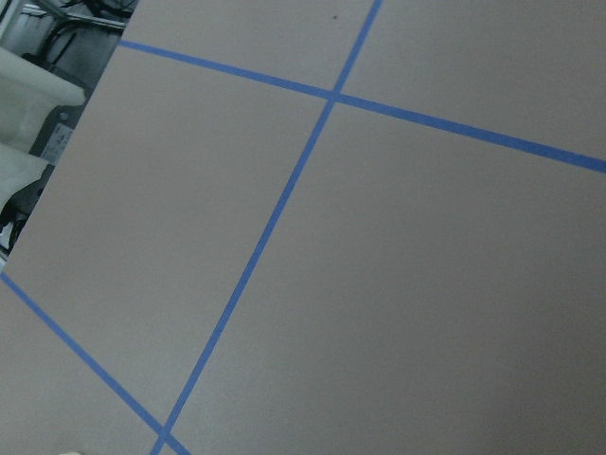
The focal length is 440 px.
**Question:** Who's farther from the camera here, the spot at pixel (420, 151) or the spot at pixel (84, 402)?
a: the spot at pixel (84, 402)
b: the spot at pixel (420, 151)
**Answer:** a

**Question:** Who's farther from the camera here, the spot at pixel (223, 83) or the spot at pixel (541, 307)?
a: the spot at pixel (223, 83)
b: the spot at pixel (541, 307)
**Answer:** a

**Question:** Who's farther from the camera here, the spot at pixel (157, 47) or the spot at pixel (541, 318)?
a: the spot at pixel (157, 47)
b: the spot at pixel (541, 318)
**Answer:** a

**Question:** the camera and the spot at pixel (436, 363) more than 30 inches apart?
a: No
b: Yes
**Answer:** a

**Question:** Distance, the spot at pixel (541, 318) to the spot at pixel (84, 402)?
a: 58.5 inches
b: 19.6 inches
c: 101.2 inches
d: 33.8 inches
**Answer:** b

